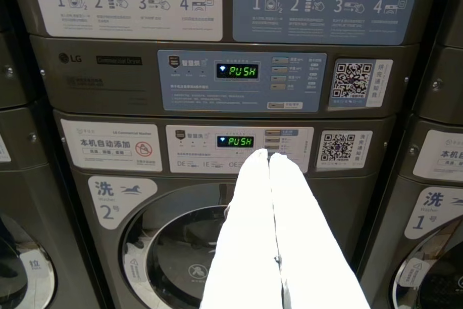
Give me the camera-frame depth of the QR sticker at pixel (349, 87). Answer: The range from the camera to the QR sticker at pixel (349, 87) is 59.2 centimeters.
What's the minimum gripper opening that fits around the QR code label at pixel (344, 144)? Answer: Measured across, the QR code label at pixel (344, 144) comes to 10.1 centimeters.
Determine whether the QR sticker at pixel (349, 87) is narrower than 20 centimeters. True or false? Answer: True.
